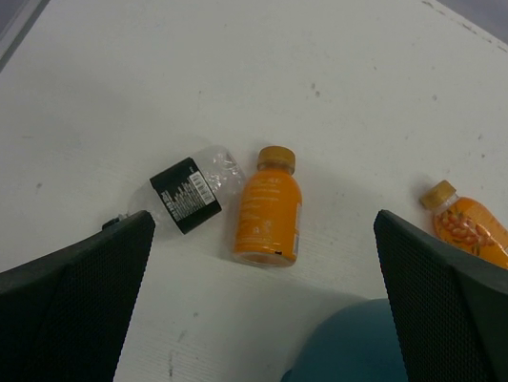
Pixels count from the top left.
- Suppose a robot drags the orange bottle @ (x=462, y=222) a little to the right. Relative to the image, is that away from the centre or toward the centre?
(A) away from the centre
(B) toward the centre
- A
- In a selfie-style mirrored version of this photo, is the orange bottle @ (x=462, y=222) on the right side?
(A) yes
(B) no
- B
